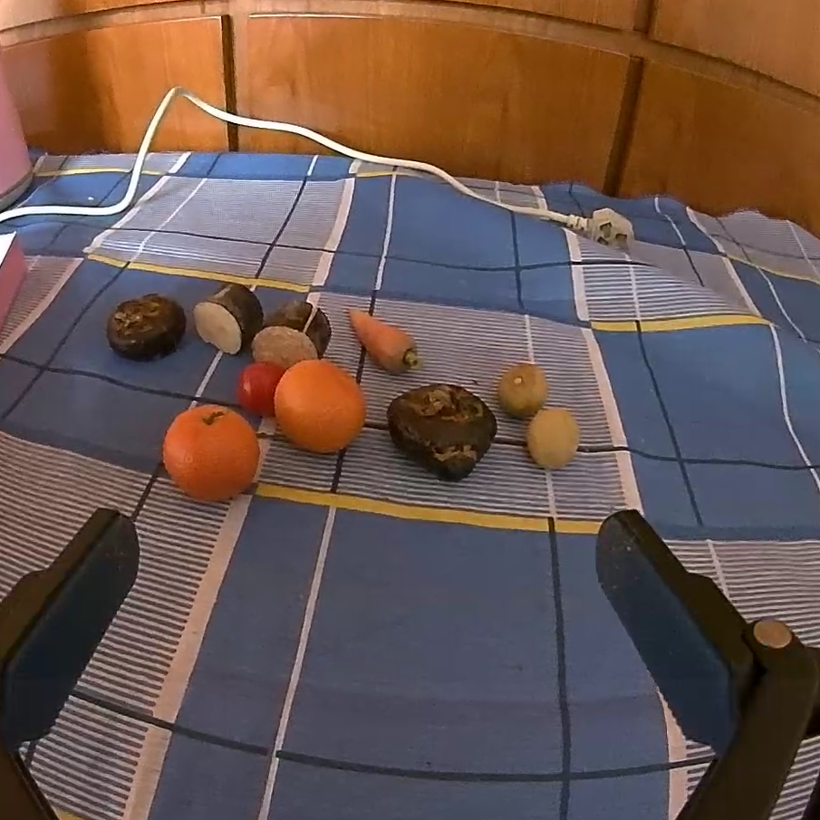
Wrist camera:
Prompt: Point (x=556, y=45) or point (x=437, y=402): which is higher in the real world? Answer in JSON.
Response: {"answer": "point (x=556, y=45)"}

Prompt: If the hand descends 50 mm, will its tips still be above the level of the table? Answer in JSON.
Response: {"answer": true}

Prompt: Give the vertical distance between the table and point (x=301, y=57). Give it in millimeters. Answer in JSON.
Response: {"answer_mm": 102}

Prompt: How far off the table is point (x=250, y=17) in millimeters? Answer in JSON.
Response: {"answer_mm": 141}

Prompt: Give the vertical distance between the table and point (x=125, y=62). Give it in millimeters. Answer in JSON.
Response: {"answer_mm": 99}

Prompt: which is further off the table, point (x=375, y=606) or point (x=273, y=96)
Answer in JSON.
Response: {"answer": "point (x=273, y=96)"}

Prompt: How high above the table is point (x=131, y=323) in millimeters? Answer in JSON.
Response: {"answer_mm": 18}

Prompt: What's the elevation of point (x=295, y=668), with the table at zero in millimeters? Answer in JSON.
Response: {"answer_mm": 0}

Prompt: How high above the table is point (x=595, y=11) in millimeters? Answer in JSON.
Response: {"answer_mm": 183}

